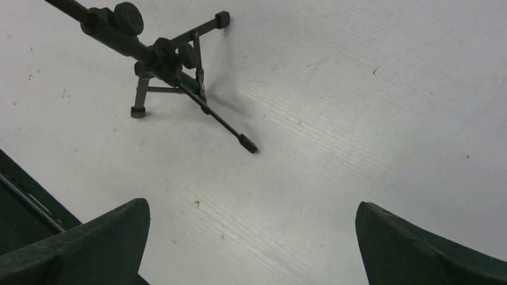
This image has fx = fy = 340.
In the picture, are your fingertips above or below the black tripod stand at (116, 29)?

The fingertips appear below the black tripod stand at (116, 29) in the picture.

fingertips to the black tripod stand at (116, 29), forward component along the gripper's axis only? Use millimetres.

134 mm in the pointing direction.

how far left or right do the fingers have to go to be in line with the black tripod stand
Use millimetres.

92 mm left or so.

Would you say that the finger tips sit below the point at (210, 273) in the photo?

No.

